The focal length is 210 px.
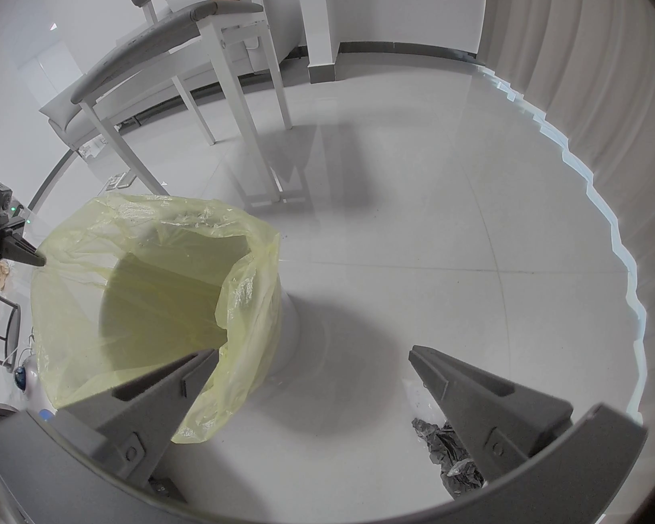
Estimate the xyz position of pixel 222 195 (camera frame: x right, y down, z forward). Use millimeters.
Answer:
(-313, -197, 555)

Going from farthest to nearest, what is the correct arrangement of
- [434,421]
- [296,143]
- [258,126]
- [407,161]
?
1. [258,126]
2. [296,143]
3. [407,161]
4. [434,421]

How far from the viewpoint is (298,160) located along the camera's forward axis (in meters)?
0.58

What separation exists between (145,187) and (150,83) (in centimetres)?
62.3

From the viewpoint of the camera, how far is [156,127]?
0.96 metres

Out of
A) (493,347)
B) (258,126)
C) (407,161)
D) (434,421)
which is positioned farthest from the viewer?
(258,126)

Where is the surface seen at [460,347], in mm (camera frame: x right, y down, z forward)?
(246, 158, 334)

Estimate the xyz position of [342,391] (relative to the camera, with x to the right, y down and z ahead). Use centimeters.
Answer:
(2.7, 22.2, 32.6)

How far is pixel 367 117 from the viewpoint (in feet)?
2.19

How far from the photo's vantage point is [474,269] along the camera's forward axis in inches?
15.46

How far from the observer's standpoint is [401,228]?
0.45 metres

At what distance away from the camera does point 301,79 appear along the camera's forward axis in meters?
0.93

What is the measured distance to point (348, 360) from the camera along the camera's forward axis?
34.8cm

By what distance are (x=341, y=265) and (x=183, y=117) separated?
1.36 metres

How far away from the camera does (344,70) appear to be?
946 mm

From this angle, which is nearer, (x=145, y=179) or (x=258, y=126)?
(x=145, y=179)

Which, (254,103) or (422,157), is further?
(254,103)

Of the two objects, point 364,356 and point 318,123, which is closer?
point 364,356

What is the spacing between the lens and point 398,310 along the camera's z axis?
37.7 centimetres

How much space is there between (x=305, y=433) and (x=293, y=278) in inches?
11.50

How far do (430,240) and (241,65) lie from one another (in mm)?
1197

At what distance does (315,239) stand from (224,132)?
709 millimetres

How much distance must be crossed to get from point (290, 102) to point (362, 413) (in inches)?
44.48
